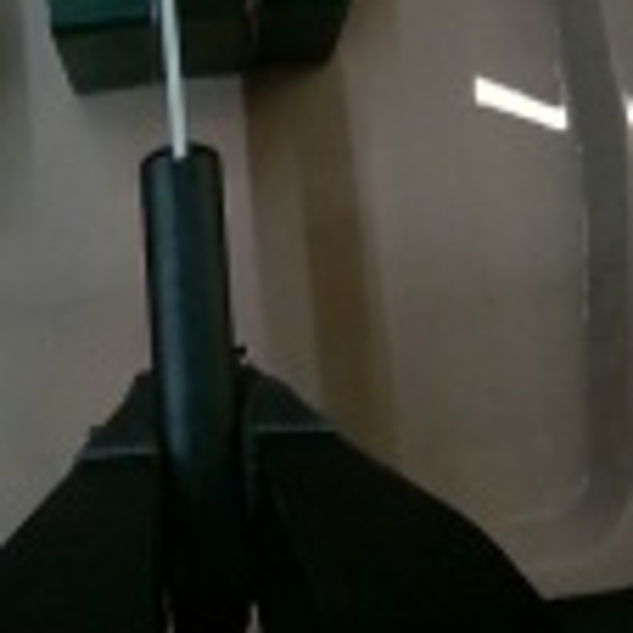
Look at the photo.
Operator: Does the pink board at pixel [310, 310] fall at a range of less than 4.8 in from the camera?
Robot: No.
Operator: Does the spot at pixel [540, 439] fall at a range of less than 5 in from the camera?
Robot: No.
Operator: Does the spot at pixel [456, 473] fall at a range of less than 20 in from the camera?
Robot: Yes.
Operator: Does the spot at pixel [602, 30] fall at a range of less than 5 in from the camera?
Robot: No.
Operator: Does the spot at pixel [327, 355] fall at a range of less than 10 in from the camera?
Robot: Yes.
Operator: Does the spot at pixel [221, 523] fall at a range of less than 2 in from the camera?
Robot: No.
